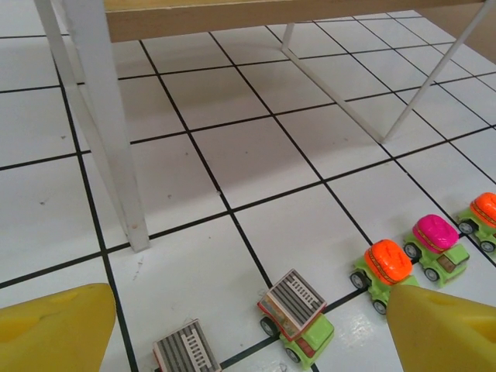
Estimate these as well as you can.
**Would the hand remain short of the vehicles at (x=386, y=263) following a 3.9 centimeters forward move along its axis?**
Yes.

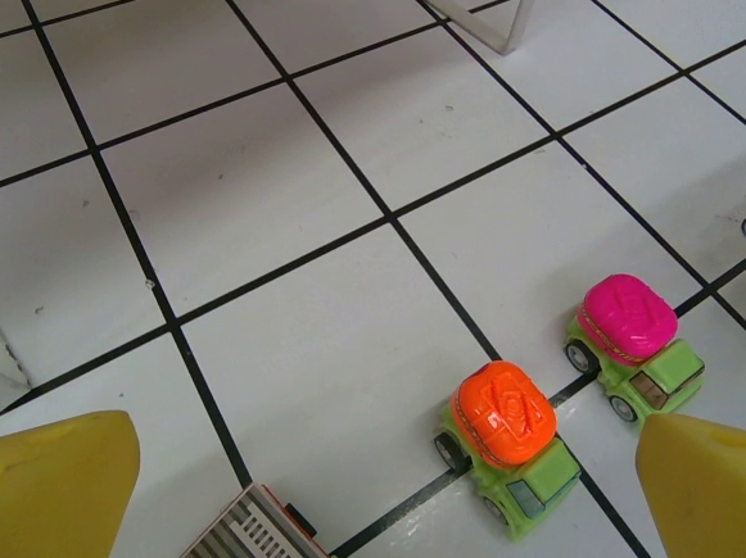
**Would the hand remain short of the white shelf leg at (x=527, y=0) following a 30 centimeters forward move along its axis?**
No.

